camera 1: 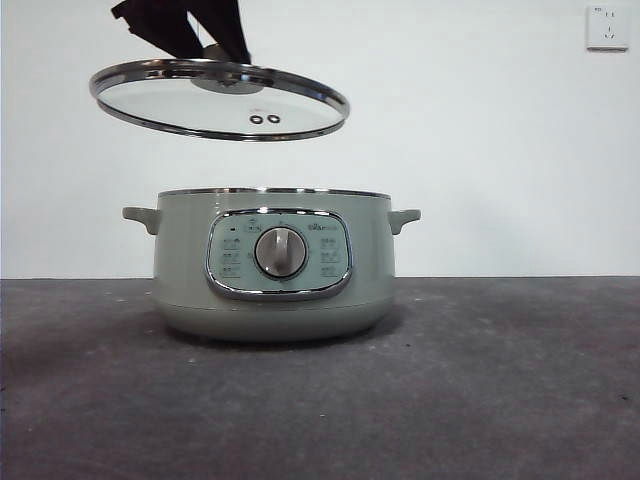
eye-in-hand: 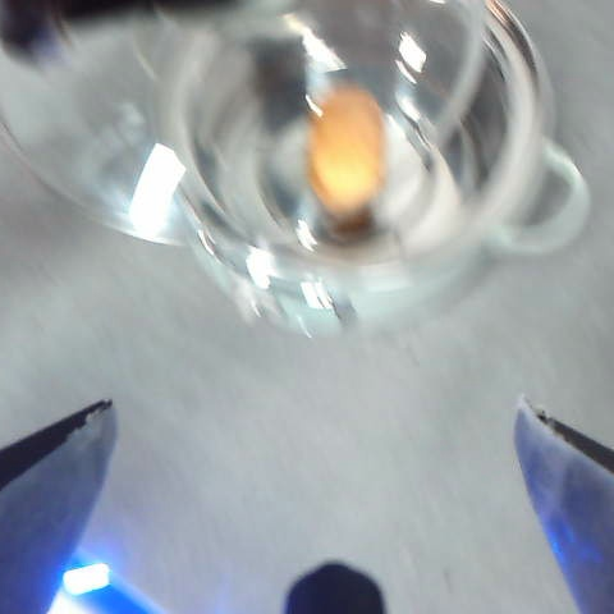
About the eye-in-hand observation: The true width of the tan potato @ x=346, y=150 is 53 mm.
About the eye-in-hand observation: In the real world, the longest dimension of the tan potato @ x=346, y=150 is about 92 mm.
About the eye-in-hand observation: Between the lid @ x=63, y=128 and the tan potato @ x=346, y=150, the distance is 270 mm.
